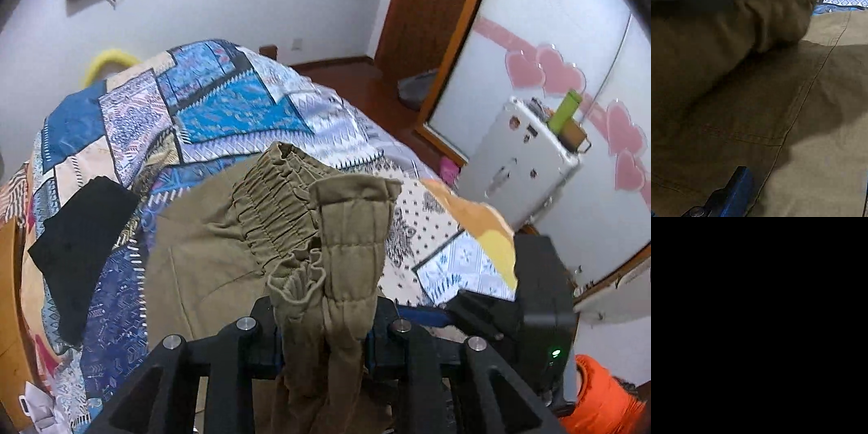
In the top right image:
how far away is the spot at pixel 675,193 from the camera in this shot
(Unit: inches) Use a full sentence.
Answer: Looking through the camera, the spot at pixel 675,193 is about 5in away.
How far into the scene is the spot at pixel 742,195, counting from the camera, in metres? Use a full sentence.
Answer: The range from the camera to the spot at pixel 742,195 is 0.09m.
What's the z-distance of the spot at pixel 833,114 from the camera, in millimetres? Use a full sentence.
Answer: The spot at pixel 833,114 lies at roughly 133mm from the camera.
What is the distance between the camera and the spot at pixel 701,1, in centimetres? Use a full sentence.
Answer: Looking through the camera, the spot at pixel 701,1 is about 8cm away.
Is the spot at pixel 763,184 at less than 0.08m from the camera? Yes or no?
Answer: No
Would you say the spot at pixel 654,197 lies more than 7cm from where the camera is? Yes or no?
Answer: Yes
